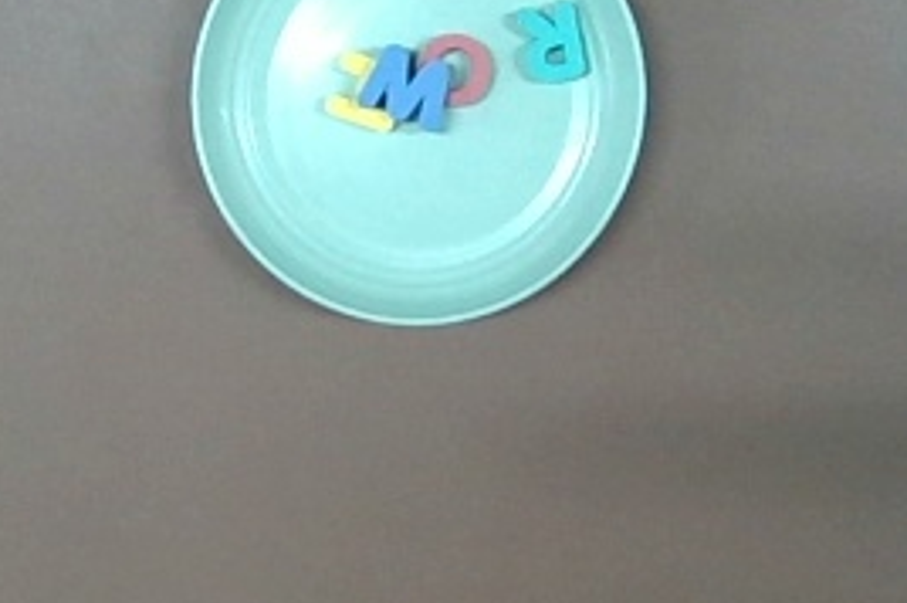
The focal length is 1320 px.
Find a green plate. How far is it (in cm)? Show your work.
Location: (404, 201)
Endpoints: (194, 96), (644, 96)
Apparent size = 644 − 194 = 450 px
Actual size ≈ 19.9 cm
Depth = focal length × actual size ÷ apparent size = 1320 × 19.9 ÷ 450 = 58.4 cm
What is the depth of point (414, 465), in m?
0.63
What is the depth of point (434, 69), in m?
0.58
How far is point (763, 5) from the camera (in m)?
0.59
